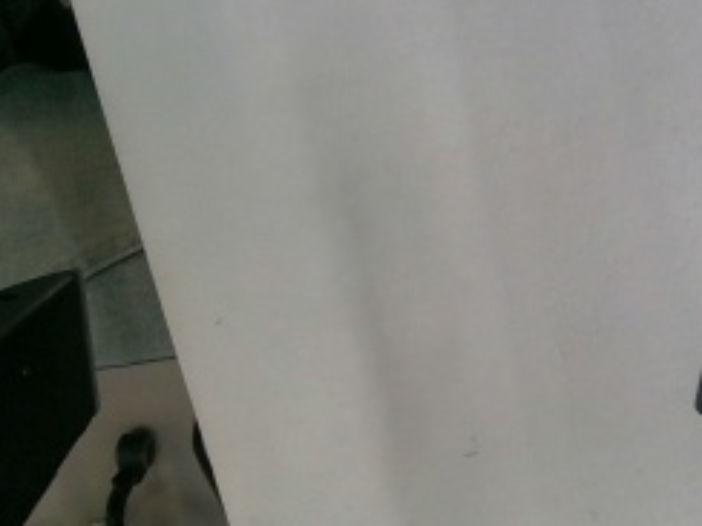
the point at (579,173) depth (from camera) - 22.6 cm
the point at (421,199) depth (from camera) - 22.9 cm
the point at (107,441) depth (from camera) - 94.4 cm
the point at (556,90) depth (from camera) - 22.3 cm
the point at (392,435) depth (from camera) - 23.9 cm
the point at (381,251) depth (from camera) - 23.1 cm
